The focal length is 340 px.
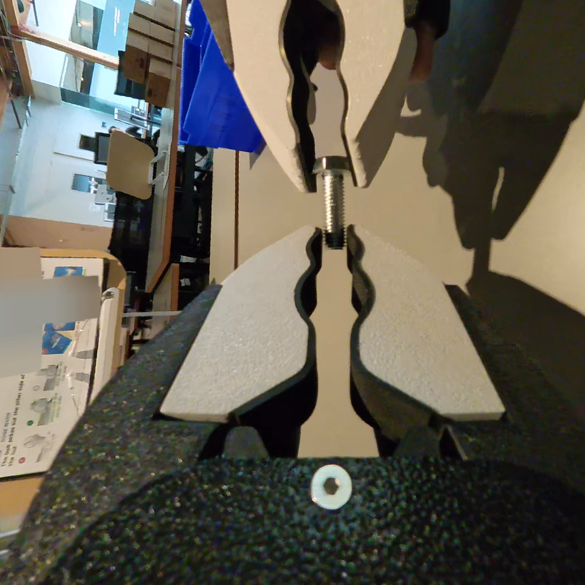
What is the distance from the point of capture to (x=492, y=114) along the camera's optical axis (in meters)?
0.156

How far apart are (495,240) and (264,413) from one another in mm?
146

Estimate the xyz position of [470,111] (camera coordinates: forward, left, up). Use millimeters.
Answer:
(168, -100, 103)

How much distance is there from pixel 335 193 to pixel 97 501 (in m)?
0.110

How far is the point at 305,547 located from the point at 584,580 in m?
0.035

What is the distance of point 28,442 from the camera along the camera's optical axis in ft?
1.630

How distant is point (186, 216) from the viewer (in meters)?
1.867

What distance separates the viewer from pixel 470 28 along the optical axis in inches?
6.59

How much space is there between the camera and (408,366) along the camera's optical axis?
0.237 feet

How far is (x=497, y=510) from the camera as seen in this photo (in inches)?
1.88

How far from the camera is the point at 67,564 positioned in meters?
0.051

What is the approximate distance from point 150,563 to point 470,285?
16.8cm

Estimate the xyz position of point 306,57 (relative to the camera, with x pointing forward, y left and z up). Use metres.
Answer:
(0.138, -0.006, 0.104)

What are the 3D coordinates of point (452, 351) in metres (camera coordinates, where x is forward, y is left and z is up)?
(0.074, -0.037, -0.013)

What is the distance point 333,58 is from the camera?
0.160 m

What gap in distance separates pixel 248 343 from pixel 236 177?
1.799 ft

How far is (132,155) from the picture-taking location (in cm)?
190.6
